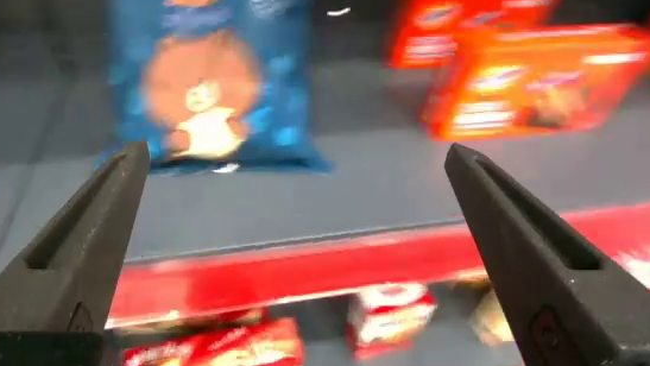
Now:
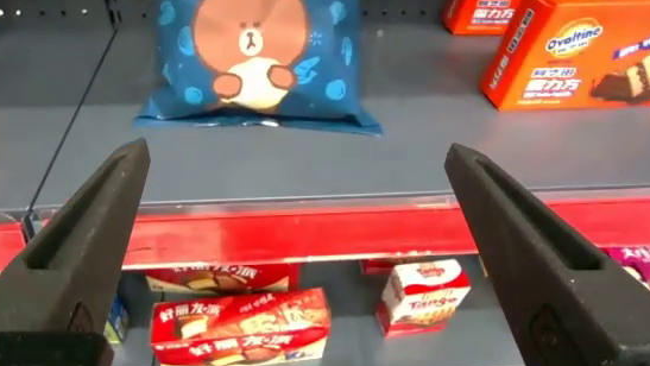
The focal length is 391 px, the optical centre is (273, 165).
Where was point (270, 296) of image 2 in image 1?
[240, 331]
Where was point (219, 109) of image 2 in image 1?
[173, 161]
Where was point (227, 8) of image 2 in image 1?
[174, 68]
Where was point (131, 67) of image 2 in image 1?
[84, 119]
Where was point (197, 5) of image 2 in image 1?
[145, 65]
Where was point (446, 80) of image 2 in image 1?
[390, 114]
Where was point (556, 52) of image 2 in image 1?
[487, 90]
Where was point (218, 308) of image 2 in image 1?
[188, 347]
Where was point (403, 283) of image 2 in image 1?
[368, 305]
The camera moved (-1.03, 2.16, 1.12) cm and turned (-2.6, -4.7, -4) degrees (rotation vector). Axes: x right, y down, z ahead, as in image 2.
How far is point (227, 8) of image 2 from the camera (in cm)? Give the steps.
In image 1: (174, 68)
Lens distortion: small
Corrected for the turn = (174, 68) rotated by (2.6, 4.7, 4) degrees = (214, 45)
Disparity in y = 45 − 8 = 37 px
Pixels from centre = 45 − 165 = -120 px
Depth = (focal length × move down − pixels from centre × move ahead) ÷ disparity = (391 × 2.16 − (-120) × 1.12) ÷ 37 = (844.56 − (-134.4)) ÷ 37 = 978.96 ÷ 37 = 26.5 cm
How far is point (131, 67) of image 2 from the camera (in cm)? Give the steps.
In image 1: (84, 119)
Lens distortion: small
Corrected for the turn = (84, 119) rotated by (2.6, 4.7, 4) degrees = (125, 91)
Disparity in y = 91 − 67 = 24 px
Pixels from centre = 91 − 165 = -74 px
Depth = (focal length × move down − pixels from centre × move ahead) ÷ disparity = (391 × 2.16 − (-74) × 1.12) ÷ 24 = (844.56 − (-82.88)) ÷ 24 = 927.44 ÷ 24 = 38.6 cm
